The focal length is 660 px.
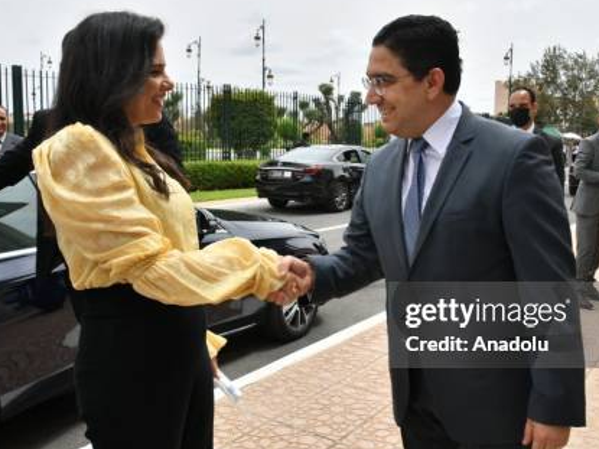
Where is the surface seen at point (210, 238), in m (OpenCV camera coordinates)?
(-0.58, 0.09, 4.25)

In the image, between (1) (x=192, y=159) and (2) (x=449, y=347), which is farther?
(1) (x=192, y=159)

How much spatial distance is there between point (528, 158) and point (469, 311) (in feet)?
1.37

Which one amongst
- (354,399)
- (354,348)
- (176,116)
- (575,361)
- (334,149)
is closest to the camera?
(575,361)

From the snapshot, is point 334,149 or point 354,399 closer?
point 354,399

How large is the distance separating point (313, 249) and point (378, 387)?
4.43ft

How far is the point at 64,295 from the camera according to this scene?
10.9 ft

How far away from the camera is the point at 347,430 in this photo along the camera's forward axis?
3470 mm

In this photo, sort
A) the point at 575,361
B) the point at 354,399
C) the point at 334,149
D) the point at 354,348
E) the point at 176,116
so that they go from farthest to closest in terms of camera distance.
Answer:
the point at 176,116 → the point at 334,149 → the point at 354,348 → the point at 354,399 → the point at 575,361

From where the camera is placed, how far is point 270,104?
72.2ft

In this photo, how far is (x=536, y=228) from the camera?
1.57m

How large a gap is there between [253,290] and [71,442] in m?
2.25

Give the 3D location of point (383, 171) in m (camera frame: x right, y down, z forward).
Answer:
(0.25, -0.16, 1.97)

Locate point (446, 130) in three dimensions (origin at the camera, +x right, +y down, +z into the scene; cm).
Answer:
(40, -26, 179)

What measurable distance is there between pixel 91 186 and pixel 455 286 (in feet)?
3.11

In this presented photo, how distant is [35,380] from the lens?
10.6ft

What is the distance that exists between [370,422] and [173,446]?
76.1 inches

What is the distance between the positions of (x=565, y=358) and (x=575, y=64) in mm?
52489

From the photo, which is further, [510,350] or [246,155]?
[246,155]

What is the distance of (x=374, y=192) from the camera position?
1965 millimetres

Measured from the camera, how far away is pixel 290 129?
74.3ft

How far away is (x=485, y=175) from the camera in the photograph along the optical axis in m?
1.63

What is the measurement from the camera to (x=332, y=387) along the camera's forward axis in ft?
13.4
